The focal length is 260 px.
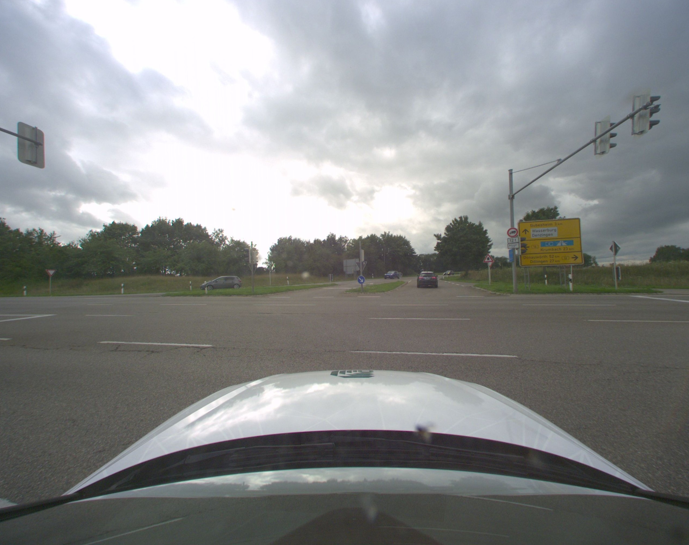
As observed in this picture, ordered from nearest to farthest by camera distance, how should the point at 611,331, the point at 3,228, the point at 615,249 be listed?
the point at 611,331, the point at 615,249, the point at 3,228

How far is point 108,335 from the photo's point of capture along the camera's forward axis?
7.14 meters

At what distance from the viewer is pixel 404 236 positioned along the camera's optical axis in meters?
75.6

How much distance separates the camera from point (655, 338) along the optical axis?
5.20 metres

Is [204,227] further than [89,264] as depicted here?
Yes

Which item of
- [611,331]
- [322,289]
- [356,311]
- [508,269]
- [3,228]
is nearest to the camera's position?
[611,331]

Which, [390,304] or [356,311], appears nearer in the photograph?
[356,311]

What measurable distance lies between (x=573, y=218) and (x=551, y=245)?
3.43m

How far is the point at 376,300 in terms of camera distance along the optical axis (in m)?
13.6

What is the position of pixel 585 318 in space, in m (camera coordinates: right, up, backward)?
(6.86, -1.30, -7.37)

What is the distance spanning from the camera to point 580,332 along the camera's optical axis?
5.86 m

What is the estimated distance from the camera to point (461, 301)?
494 inches

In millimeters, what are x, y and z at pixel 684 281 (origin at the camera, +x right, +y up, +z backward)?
(27940, -706, -21103)

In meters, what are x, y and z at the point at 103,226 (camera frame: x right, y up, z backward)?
(-43.92, 8.37, -48.62)

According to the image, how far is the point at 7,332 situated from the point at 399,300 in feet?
45.6

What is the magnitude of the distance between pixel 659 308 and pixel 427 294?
940 centimetres

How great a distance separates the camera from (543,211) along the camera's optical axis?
30373mm

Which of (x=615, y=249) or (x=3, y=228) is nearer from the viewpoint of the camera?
(x=615, y=249)

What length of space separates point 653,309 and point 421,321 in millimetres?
8141

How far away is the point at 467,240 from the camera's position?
43.9 metres

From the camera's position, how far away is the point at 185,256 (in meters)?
41.9

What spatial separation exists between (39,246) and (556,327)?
225 ft

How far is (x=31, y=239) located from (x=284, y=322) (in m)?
62.2
